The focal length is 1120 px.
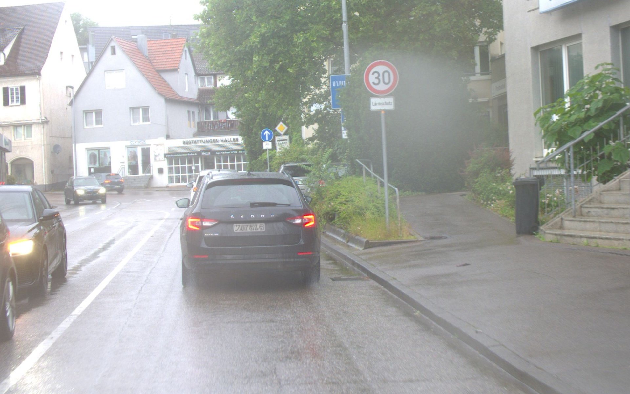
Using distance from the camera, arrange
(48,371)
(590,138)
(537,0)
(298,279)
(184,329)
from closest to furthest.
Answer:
1. (48,371)
2. (184,329)
3. (298,279)
4. (590,138)
5. (537,0)

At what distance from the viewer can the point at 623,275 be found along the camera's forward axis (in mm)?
12517

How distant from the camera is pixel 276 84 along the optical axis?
35.6 meters

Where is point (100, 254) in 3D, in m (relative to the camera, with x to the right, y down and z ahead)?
(-4.08, 1.18, 21.62)

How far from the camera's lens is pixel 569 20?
22.6 m

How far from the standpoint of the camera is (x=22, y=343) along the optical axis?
10.5 meters

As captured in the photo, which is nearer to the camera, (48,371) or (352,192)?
(48,371)

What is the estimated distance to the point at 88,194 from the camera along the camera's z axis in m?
61.8

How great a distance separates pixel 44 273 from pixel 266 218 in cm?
281

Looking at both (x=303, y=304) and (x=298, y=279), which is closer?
(x=303, y=304)

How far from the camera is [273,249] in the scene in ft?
43.3

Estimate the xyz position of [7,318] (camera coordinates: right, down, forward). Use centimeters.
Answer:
(-270, 111, 995)

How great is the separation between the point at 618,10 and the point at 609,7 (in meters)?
0.39

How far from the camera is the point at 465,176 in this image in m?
26.9

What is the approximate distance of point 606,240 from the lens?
1511 centimetres

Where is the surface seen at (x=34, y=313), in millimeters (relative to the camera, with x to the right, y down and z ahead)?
(-3125, 1340, 12641)

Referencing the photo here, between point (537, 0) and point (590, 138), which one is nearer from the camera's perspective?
point (590, 138)

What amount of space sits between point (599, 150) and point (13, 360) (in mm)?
11586

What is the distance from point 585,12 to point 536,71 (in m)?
2.55

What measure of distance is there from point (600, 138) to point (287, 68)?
17936 millimetres

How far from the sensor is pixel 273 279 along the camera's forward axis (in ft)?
43.9

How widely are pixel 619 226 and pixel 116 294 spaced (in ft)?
22.6

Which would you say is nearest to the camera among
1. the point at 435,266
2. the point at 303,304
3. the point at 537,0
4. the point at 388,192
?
the point at 303,304
